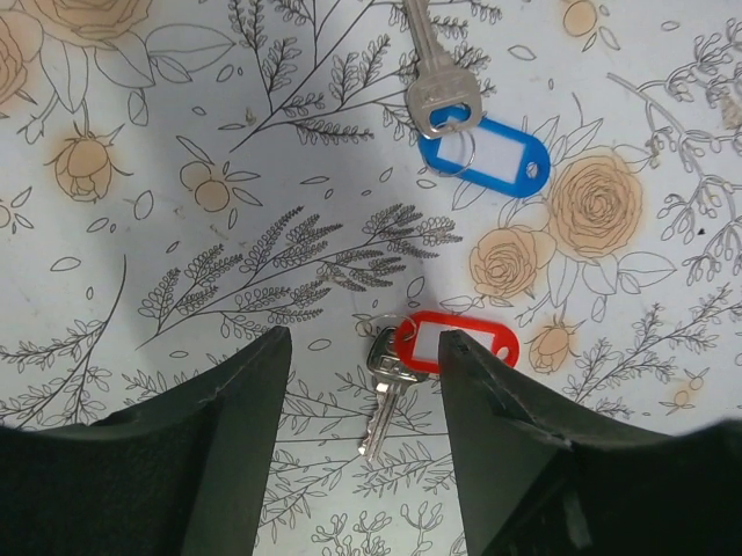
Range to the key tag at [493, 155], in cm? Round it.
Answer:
16 cm
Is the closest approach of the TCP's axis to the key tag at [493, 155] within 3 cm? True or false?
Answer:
false
